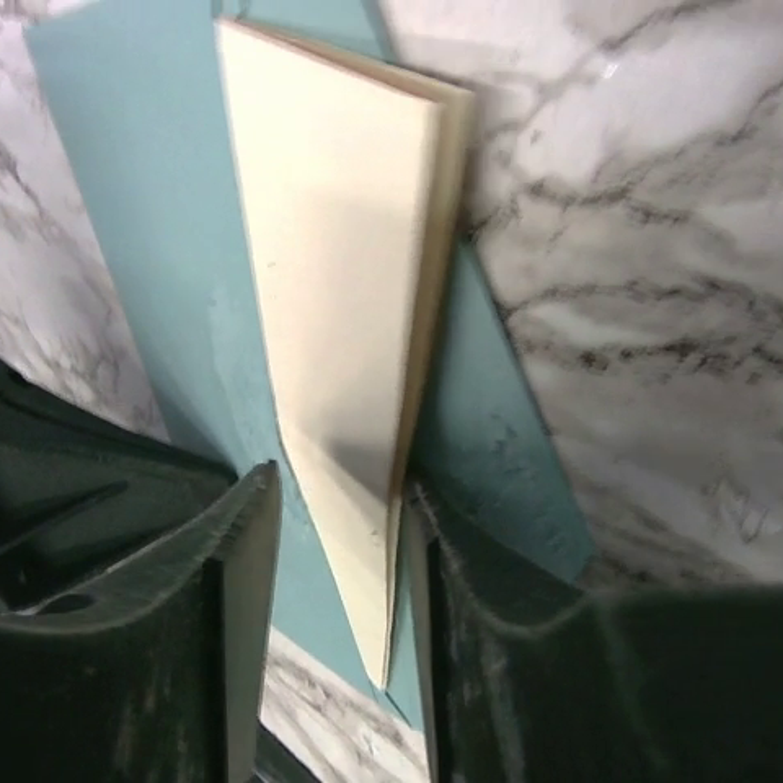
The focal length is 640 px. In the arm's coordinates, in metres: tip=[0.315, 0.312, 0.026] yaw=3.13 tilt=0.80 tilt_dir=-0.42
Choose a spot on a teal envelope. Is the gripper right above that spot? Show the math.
Teal envelope: at (126, 66)
Where the gripper would land: (364, 463)
Error right in the picture ≈ -0.079 m
Error up in the picture ≈ 0.082 m
Picture right, in the arm's axes = (cos(yaw), sin(yaw)) = (cos(3.13), sin(3.13)) = (-1.000, 0.012)
Picture up, in the arm's axes = (-sin(yaw), cos(yaw)) = (-0.012, -1.000)
Move = error right × picture right + error up × picture up = -0.079 × (-1.000, 0.012) + 0.082 × (-0.012, -1.000) = (0.078, -0.083) m
Target = tip + move = (0.315, 0.312) + (0.078, -0.083) = (0.393, 0.229) m
Distance to move = √(0.078² + (-0.083)²) = 0.114 m
Lined up (within 0.02 m)? 0.114 ≥ 0.02, so no
